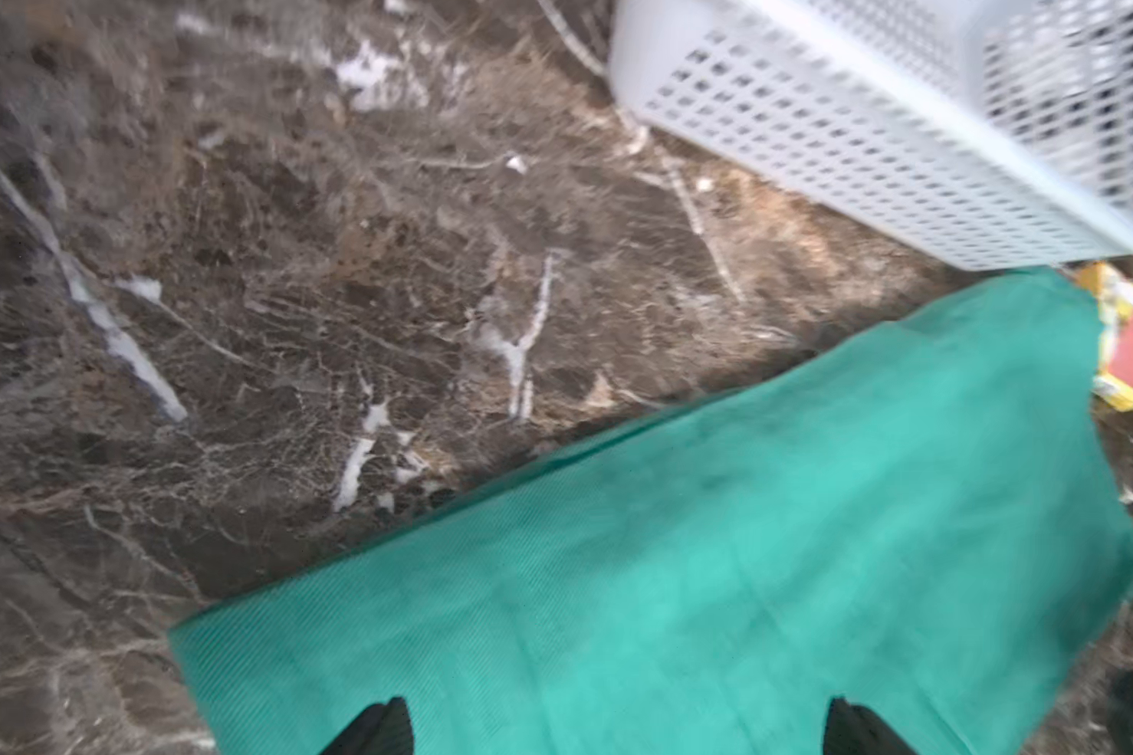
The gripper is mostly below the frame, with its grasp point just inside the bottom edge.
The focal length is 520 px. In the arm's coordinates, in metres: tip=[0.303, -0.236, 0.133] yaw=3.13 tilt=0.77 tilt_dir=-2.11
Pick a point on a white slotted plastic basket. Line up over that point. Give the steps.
White slotted plastic basket: pixel (759, 68)
Going straight down, the gripper lands at: (506, 638)
Offset right in the picture: about 0.071 m
Offset up in the picture: about 0.194 m
Picture right, in the arm's axes = (cos(yaw), sin(yaw)) = (cos(3.13), sin(3.13)) = (-1.000, 0.012)
Picture up, in the arm's axes = (-sin(yaw), cos(yaw)) = (-0.012, -1.000)
Move = offset right * picture right + offset up * picture up = 0.071 * (-1.000, 0.012) + 0.194 * (-0.012, -1.000) = (-0.073, -0.193) m
Target = tip + move = (0.303, -0.236) + (-0.073, -0.193) = (0.230, -0.429) m
Distance to move = sqrt((-0.073)^2 + (-0.193)^2) = 0.206 m
Lined up before moving (within 0.02 m)? 0.206 >= 0.02, so no
